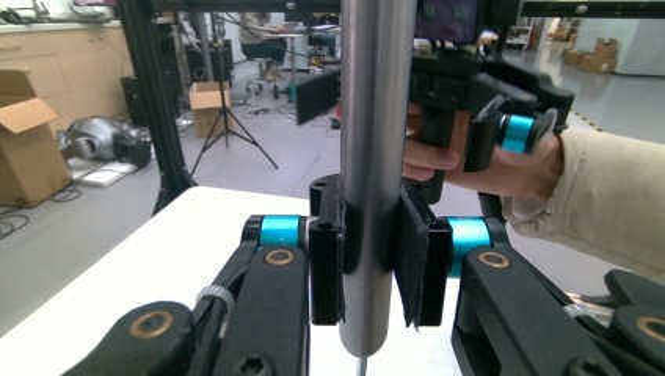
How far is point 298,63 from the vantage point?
4.301 m

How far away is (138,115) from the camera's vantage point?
114.38 inches

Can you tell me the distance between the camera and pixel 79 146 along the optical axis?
210.7 cm

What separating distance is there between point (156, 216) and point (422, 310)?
26.06 inches

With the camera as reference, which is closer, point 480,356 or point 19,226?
point 480,356

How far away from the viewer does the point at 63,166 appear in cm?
197.2

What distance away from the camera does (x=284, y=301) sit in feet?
0.189

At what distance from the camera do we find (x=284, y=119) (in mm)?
3201

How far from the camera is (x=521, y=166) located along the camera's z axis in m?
0.259

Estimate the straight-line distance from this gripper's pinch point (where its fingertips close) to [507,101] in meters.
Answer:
0.098

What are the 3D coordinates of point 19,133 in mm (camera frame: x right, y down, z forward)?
(-1588, -273, 1712)

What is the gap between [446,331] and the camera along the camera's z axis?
0.420 meters

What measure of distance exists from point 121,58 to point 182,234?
10.215ft

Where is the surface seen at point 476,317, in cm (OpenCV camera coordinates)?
(3.0, 2.8, 7.2)

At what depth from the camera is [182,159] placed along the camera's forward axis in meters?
1.450

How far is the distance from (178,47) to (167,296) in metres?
3.597

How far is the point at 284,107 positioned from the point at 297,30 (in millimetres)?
1034

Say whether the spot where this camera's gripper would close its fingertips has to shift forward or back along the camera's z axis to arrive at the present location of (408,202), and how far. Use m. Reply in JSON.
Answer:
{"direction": "back", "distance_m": 0.025}

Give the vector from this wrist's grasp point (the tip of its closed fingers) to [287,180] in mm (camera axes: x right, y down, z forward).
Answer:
(-288, -50, 1993)

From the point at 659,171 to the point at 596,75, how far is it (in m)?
5.699

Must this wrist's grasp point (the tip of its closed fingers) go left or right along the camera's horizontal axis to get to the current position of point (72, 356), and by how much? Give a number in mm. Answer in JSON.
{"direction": "left", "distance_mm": 304}

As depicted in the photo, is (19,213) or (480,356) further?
(19,213)

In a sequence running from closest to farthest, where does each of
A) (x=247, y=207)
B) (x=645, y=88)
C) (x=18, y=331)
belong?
(x=18, y=331), (x=247, y=207), (x=645, y=88)

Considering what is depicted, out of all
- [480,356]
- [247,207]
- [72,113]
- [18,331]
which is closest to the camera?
[480,356]

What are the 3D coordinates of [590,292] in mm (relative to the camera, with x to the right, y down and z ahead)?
(1033, 419, 1353)

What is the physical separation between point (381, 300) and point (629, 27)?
580.6cm

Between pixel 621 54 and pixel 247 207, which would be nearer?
pixel 247 207
